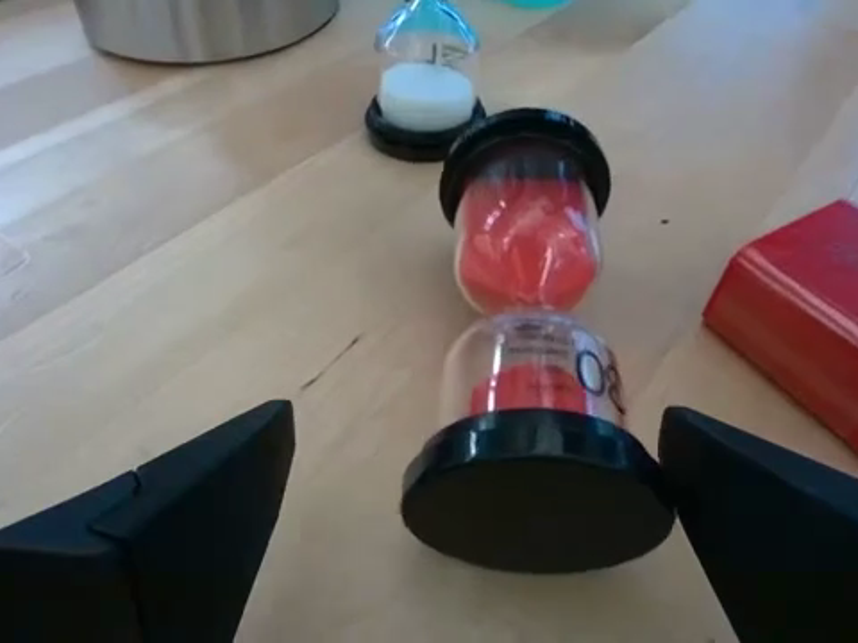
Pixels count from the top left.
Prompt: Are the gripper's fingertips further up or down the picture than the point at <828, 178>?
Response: down

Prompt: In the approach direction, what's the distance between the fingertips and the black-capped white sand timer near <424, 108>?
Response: 122mm

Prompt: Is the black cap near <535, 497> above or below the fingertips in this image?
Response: below

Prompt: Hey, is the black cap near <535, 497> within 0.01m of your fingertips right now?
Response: no

